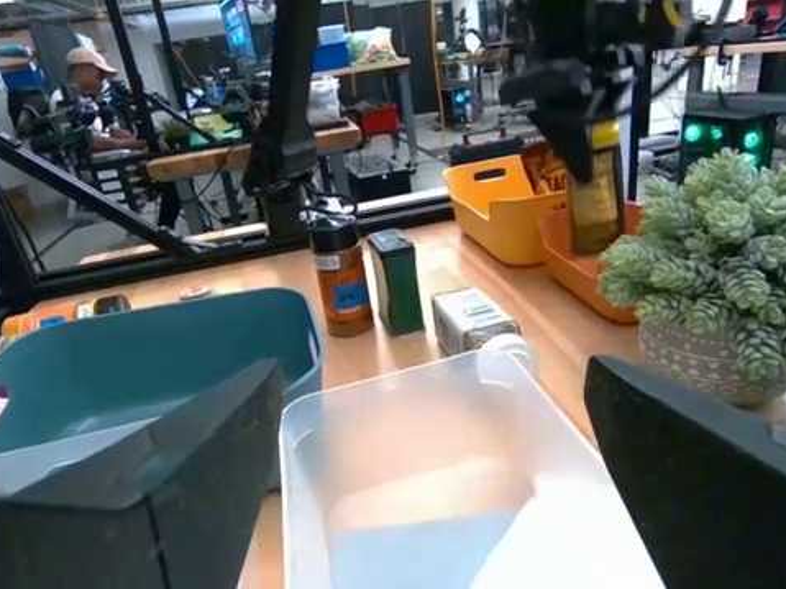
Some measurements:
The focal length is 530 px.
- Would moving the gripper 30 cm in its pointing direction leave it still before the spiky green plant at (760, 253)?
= no
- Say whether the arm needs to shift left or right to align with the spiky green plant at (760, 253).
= right
